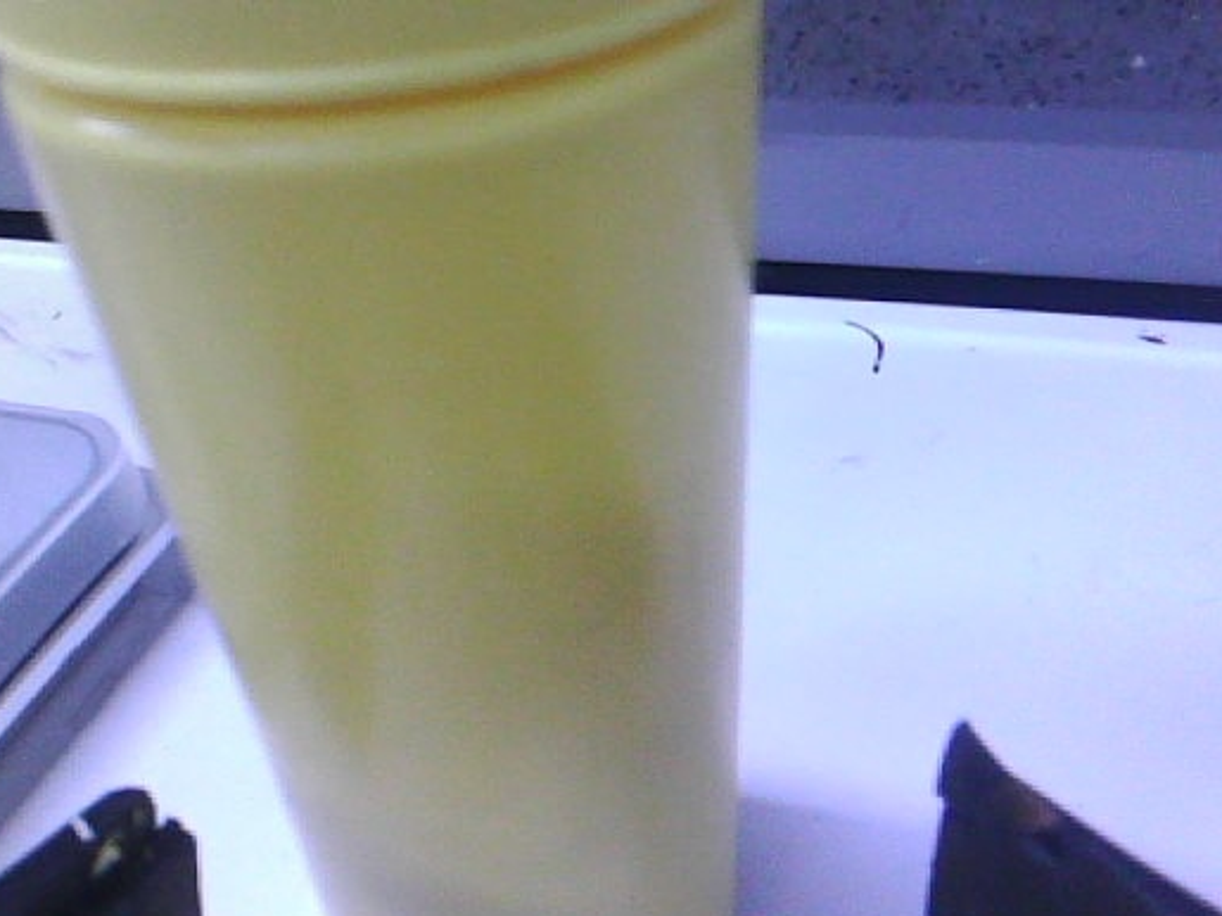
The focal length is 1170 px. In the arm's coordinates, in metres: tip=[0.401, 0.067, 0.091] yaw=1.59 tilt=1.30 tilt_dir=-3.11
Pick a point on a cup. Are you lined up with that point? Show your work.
Cup: at (414, 255)
Going straight down, the gripper lands at: (561, 862)
Gap right in the image ~ -0.005 m
Gap up in the image ~ 0.003 m
Image right, in the arm's axes = (cos(yaw), sin(yaw)) = (cos(1.59), sin(1.59)) = (-0.019, 1.000)
Image up, in the arm's axes = (-sin(yaw), cos(yaw)) = (-1.000, -0.019)
Move = gap right * image right + gap up * image up = -0.005 * (-0.019, 1.000) + 0.003 * (-1.000, -0.019) = (-0.003, -0.005) m
New position = tip + move = (0.401, 0.067) + (-0.003, -0.005) = (0.398, 0.062) m
Length of the move = sqrt((-0.003)**2 + (-0.005)**2) = 0.006 m
Lined up (within 0.02 m)? 0.006 < 0.02, so yes
